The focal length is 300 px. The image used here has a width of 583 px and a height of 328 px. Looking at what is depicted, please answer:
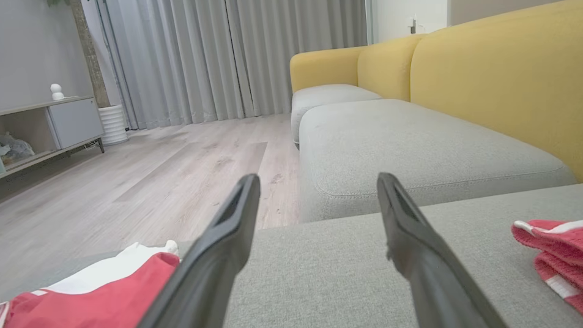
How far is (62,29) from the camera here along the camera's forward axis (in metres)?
2.77

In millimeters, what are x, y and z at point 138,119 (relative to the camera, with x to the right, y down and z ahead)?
(-1797, -527, 3662)

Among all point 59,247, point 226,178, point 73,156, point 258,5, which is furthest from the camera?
point 258,5

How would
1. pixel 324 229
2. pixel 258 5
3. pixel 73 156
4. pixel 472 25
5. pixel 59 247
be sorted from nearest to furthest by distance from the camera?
1. pixel 324 229
2. pixel 472 25
3. pixel 59 247
4. pixel 73 156
5. pixel 258 5

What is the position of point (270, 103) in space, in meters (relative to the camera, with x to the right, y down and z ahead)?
(-0.245, -0.729, 3.638)

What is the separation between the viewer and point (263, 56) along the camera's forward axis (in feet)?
11.43

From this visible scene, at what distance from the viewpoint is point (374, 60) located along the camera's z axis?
6.909ft

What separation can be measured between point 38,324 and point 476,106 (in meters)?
1.13

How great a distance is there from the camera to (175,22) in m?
3.37

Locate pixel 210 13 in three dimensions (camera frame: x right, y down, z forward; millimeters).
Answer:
(-890, -1673, 3345)

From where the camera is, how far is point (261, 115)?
367.0cm

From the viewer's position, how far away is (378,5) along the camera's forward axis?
2839 millimetres

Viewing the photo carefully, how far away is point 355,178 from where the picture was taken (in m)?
0.60

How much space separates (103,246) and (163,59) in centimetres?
284.7

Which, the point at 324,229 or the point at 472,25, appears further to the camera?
the point at 472,25

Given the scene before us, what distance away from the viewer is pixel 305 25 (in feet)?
11.12

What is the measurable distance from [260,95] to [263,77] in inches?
8.27

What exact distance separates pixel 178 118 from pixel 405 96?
112.64 inches

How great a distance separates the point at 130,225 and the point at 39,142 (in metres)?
1.47

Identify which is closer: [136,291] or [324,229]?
[136,291]

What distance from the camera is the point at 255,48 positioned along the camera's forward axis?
11.336ft

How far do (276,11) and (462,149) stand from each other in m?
3.23
